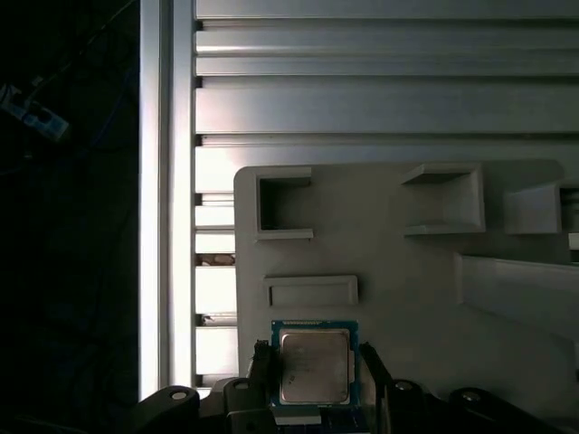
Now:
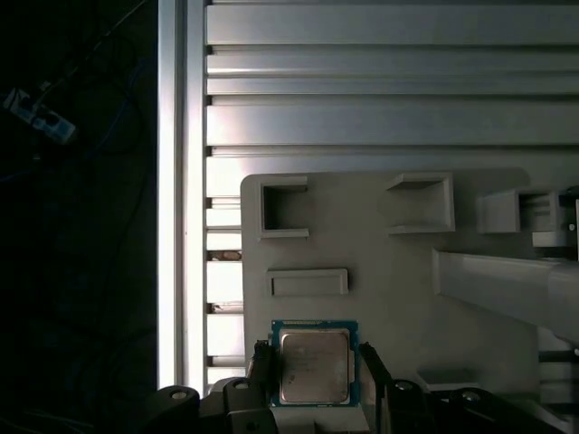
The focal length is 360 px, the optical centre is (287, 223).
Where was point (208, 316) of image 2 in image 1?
[197, 329]
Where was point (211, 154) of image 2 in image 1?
[200, 143]
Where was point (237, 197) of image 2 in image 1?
[230, 193]
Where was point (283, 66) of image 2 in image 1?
[283, 43]
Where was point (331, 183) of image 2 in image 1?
[338, 177]
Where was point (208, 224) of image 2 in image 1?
[197, 224]
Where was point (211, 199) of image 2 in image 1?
[200, 195]
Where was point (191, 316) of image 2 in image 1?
[177, 327]
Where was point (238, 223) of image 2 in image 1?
[231, 223]
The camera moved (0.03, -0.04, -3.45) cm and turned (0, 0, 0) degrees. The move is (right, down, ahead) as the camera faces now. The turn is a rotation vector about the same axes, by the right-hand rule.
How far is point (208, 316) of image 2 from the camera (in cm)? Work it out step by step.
In image 1: (197, 329)
Lens distortion: small
Without the rotation = (197, 329) rotated by (0, 0, 0) degrees = (197, 329)
Parallax in y = 329 − 316 = 13 px
Pixels from centre = 329 − 223 = 106 px
Depth = (focal length × move down − pixels from centre × move ahead) ÷ parallax = (360 × (-0.04) − 106 × (-3.45)) ÷ 13 = (-14.4 − (-365.7)) ÷ 13 = 351.3 ÷ 13 = 27.0 cm
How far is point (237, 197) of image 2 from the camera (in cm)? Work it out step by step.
In image 1: (230, 193)
Lens distortion: small
Without the rotation = (230, 193) rotated by (0, 0, 0) degrees = (230, 193)
Parallax in x = 230 − 237 = -7 px, too small to triangulate
Depth by eye ≈ 27.4 cm
